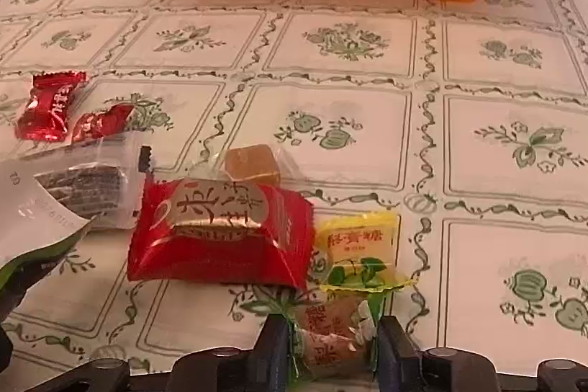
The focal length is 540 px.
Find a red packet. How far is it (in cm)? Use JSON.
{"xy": [198, 230], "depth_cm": 17.1}
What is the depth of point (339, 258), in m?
0.184
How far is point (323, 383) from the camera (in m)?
0.154
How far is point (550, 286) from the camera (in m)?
0.185
